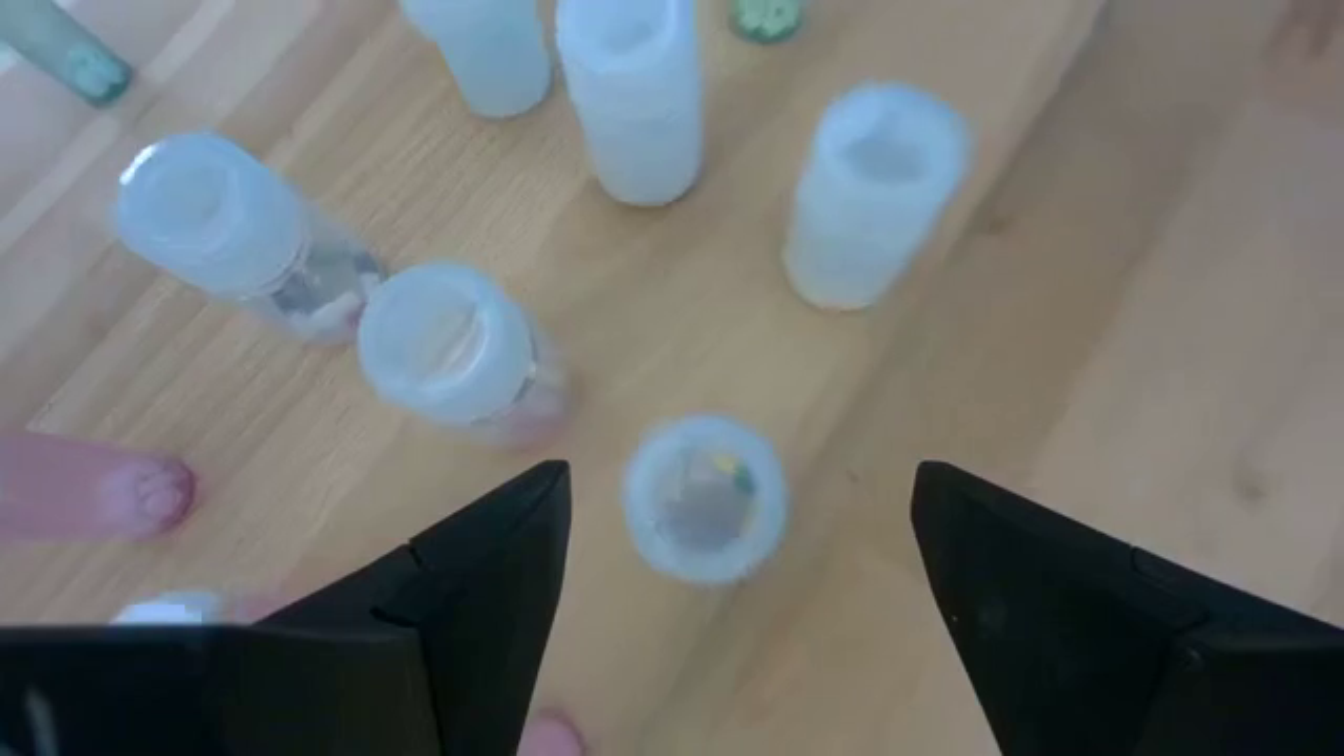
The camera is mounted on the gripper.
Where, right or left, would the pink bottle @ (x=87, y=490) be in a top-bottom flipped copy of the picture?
Left.
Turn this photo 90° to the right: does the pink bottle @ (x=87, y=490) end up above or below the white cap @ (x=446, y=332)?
Above.
